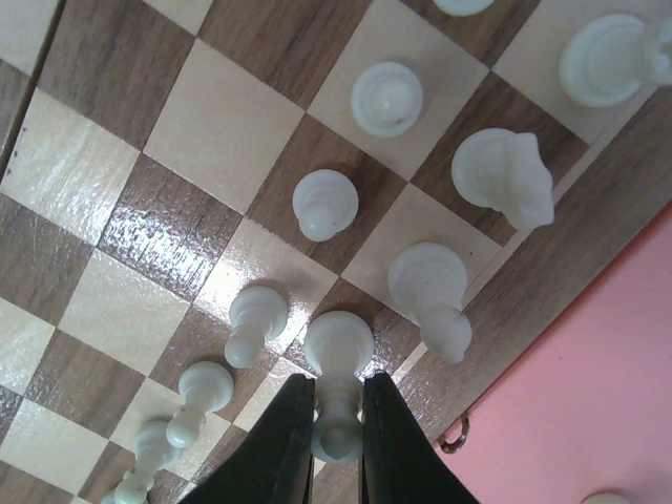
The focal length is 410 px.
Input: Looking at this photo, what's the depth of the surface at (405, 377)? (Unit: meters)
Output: 0.120 meters.
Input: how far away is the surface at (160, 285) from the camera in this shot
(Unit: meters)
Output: I'd estimate 0.114 meters.
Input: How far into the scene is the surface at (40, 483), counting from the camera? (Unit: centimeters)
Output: Roughly 14.2 centimeters from the viewpoint.
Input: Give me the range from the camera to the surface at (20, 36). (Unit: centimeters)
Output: It's about 9.4 centimeters away.
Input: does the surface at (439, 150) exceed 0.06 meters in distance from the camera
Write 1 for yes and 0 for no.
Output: 1
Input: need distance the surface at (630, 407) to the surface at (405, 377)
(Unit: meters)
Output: Roughly 0.089 meters in a straight line.
